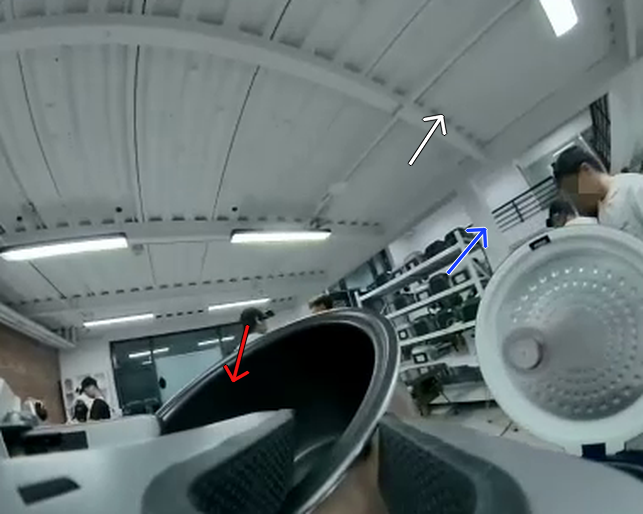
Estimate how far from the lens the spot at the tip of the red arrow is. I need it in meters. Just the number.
0.23
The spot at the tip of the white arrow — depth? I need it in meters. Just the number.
2.18
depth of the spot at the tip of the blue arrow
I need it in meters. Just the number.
2.71
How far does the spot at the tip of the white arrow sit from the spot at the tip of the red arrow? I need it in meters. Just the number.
2.73
